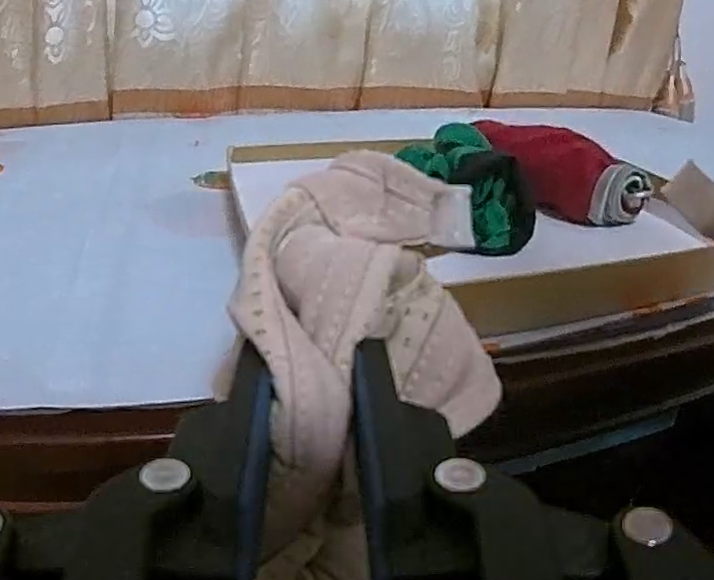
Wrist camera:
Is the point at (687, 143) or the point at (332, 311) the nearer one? The point at (332, 311)
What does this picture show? It shows a black gripper holding a pale pinkish-beige cloth item beside a shallow box with red and green bundled items in it, on a white-covered table.
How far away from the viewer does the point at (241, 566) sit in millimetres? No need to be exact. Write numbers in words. Seventy-one millimetres
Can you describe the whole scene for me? A black gripper is holding a crumpled, pale pinkish-beige piece of fabric in front of a table with a white covering. Behind the fabric, a shallow box with gold-coloured sides and a white inside holds a dark red rolled item with a grey end and a bunched green and black item. A cream curtain with a tan lower edge hangs along the back.
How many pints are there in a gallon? Eight pints
